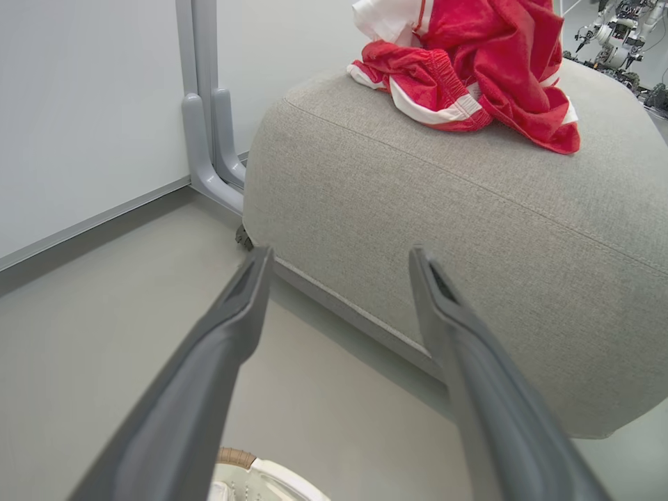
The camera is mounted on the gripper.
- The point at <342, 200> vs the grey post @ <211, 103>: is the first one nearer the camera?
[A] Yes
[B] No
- [A] Yes
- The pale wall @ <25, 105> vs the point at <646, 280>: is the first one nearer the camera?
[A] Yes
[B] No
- [B] No
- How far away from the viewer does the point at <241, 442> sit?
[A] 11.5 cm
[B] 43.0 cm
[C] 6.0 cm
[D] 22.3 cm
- [B] 43.0 cm
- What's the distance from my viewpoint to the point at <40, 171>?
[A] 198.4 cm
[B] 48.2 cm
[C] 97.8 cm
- [B] 48.2 cm
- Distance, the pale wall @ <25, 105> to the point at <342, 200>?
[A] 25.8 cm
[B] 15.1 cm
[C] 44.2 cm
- [C] 44.2 cm
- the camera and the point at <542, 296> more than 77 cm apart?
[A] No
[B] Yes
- [A] No
